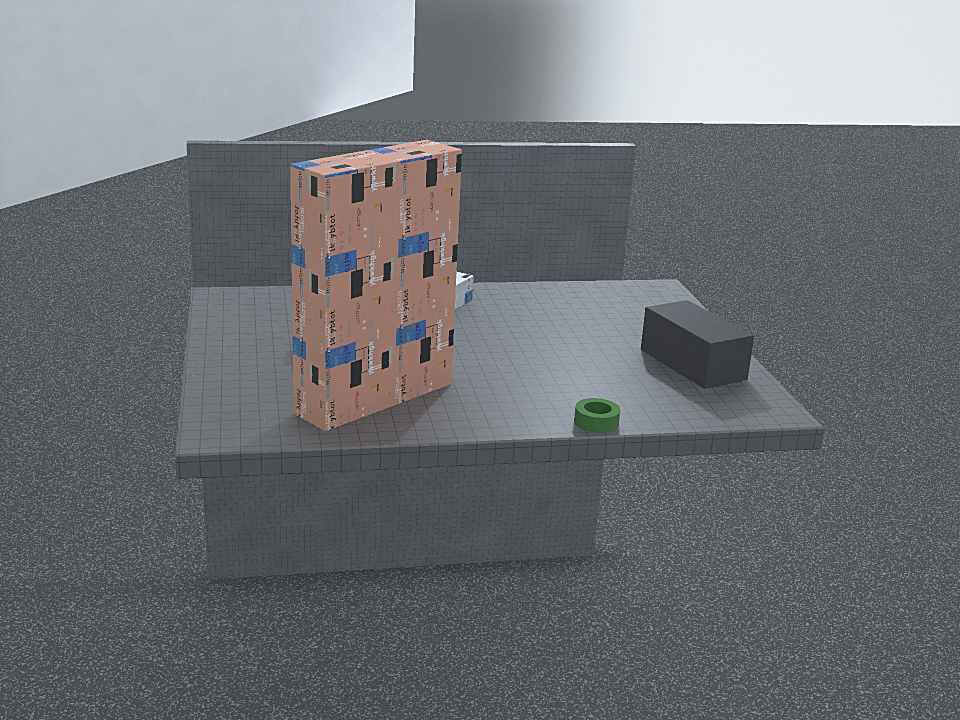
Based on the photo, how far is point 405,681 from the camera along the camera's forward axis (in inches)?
78.54

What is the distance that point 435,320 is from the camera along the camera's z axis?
138.4 cm

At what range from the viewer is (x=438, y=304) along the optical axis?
137.9 cm

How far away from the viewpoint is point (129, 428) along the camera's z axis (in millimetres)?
2781

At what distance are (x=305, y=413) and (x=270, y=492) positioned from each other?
2.953ft

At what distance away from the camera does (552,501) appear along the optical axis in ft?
7.59

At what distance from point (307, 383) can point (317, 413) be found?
0.04 metres

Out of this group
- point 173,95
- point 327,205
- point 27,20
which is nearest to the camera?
point 327,205

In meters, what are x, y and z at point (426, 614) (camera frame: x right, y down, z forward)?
(-0.098, 0.465, 2.171)

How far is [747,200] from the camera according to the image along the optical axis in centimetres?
491.4

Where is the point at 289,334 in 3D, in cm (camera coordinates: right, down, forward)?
(-25.0, -3.4, 156.0)

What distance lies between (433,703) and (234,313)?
75.4 centimetres

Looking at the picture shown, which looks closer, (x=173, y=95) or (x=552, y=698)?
(x=552, y=698)

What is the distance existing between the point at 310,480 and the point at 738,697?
847 millimetres

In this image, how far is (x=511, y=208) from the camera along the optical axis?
2055 millimetres

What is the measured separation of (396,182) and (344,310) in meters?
0.15

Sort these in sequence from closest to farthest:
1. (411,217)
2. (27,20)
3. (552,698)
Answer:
(411,217) < (552,698) < (27,20)

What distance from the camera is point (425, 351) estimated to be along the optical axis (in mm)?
1388

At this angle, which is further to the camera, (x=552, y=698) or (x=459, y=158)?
(x=552, y=698)

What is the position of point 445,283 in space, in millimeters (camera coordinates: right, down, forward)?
(-40, -89, 1376)

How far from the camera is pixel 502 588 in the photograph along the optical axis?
225.9 centimetres

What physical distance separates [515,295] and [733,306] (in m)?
2.14

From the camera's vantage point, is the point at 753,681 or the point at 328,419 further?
the point at 753,681
